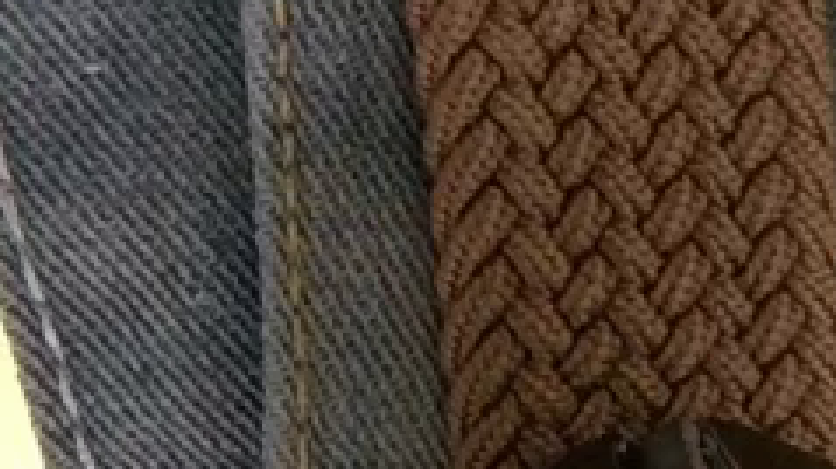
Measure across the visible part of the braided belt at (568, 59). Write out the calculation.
True span ≈ 2.7 cm
Endpoints: (415, 75), (823, 33)
Apparent span = √((823 − 415)² + (75 − 33)²) = 410 px
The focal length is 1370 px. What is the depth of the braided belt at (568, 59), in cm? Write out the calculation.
Distance = focal length × true span / apparent span = 1370 × 2.7 / 410 = 9.0 cm
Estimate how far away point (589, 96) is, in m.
0.089
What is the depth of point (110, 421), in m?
0.089
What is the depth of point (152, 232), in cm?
9.1
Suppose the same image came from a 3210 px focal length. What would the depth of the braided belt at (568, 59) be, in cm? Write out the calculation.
Distance = focal length × true span / apparent span = 3210 × 2.7 / 410 = 21.1 cm
